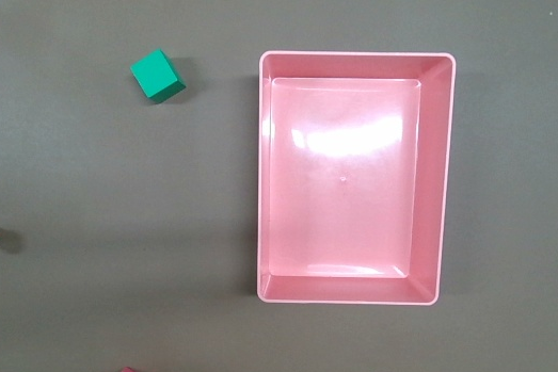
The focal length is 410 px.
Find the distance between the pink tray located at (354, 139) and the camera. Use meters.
The depth is 0.614 meters.
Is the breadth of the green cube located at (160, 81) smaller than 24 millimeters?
no
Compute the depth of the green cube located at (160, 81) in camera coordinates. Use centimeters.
I'd say 56.1 centimeters.
